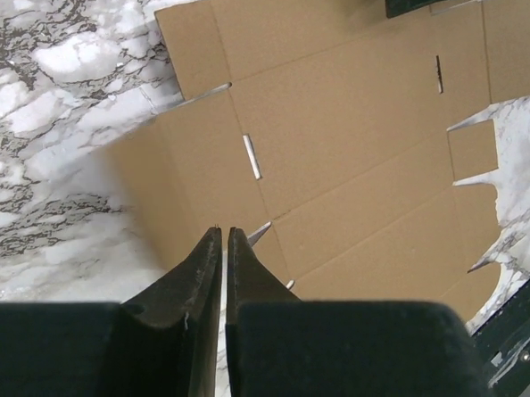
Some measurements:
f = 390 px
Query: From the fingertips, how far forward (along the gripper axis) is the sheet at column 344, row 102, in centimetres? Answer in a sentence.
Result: The axial distance from the jaws to the sheet at column 344, row 102 is 13.6 cm.
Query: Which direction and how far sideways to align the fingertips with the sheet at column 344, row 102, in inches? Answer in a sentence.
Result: Seen from the wrist camera, the sheet at column 344, row 102 is offset from the fingertips by 3.1 in right.
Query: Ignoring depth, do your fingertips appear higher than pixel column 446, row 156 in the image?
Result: No.
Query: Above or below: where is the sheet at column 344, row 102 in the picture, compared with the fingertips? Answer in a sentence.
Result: In the picture, the sheet at column 344, row 102 is above the fingertips.
